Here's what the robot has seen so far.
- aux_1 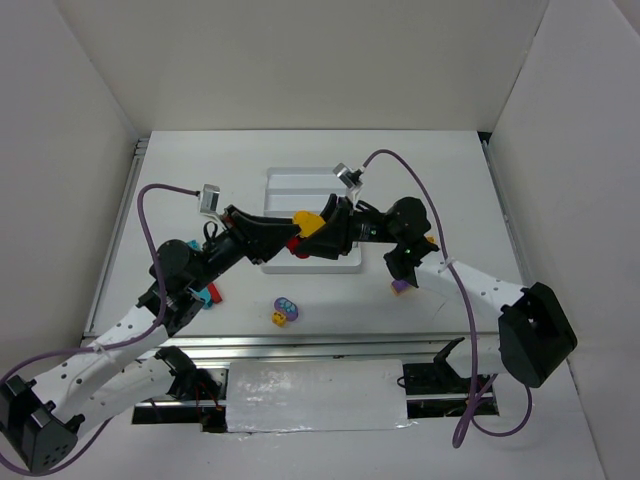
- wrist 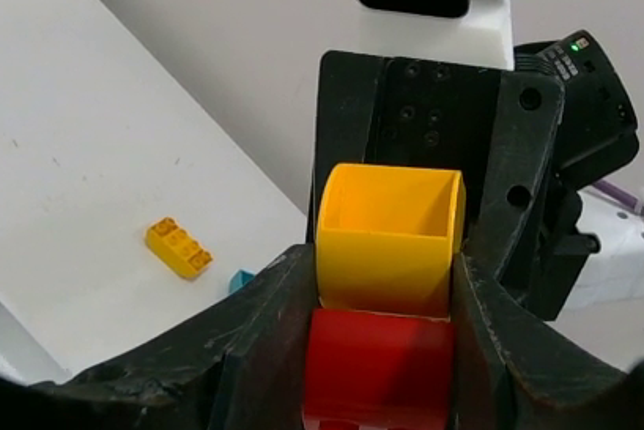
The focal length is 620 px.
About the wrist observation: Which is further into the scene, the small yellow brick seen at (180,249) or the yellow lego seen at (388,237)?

The small yellow brick is the more distant one.

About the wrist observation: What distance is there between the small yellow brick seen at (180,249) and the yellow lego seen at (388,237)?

Roughly 0.507 metres in a straight line.

